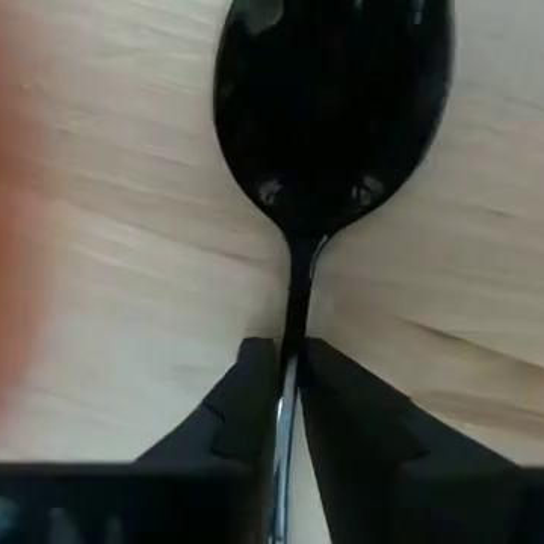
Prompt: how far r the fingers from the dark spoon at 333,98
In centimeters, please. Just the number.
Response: 5.5

